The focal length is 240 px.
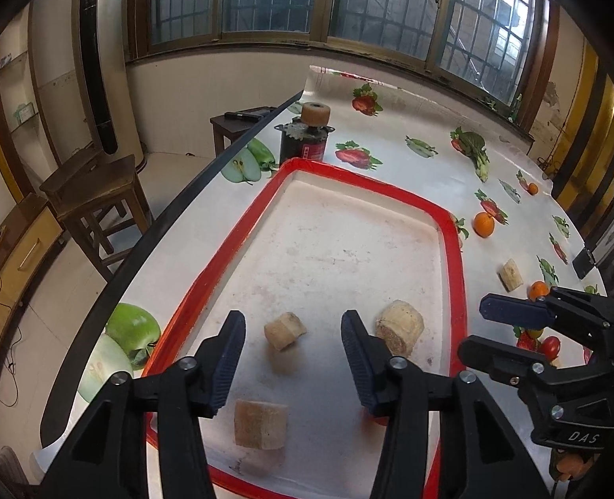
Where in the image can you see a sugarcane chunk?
(511, 274)

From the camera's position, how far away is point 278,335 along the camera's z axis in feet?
0.492

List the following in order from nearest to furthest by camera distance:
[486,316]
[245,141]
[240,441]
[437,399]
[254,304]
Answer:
[437,399]
[240,441]
[486,316]
[254,304]
[245,141]

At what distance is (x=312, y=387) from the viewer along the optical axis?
14.8 centimetres

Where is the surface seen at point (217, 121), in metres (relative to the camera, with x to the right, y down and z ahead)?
(-0.440, -0.645, 1.042)

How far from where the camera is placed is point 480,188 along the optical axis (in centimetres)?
38.7

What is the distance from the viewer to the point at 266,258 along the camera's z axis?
0.212 metres

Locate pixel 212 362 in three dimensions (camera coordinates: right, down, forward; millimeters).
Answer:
(-34, 41, 76)

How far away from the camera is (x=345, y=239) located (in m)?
0.239

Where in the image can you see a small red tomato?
[550,346]

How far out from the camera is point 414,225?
0.893 feet

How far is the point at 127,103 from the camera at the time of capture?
44.54 inches

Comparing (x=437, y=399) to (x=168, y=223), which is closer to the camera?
(x=437, y=399)

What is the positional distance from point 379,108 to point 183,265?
1.811 ft

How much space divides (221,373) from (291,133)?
0.873ft

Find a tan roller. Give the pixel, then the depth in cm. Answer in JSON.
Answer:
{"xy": [315, 114], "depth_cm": 24.7}

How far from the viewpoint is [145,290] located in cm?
15.8

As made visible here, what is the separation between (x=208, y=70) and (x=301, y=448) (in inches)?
67.49

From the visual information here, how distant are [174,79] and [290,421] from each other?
1857 millimetres
